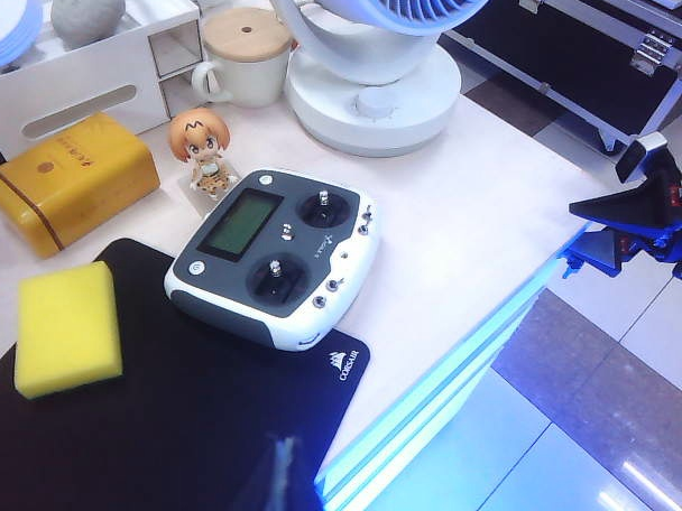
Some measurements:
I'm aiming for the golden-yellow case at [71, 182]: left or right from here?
Left.
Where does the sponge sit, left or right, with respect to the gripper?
Left.
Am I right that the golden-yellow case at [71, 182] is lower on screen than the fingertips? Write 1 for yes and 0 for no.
0.
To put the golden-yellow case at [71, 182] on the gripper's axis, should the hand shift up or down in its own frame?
Down.
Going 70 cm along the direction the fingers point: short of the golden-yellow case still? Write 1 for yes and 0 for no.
0
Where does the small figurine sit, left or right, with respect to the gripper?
Left.
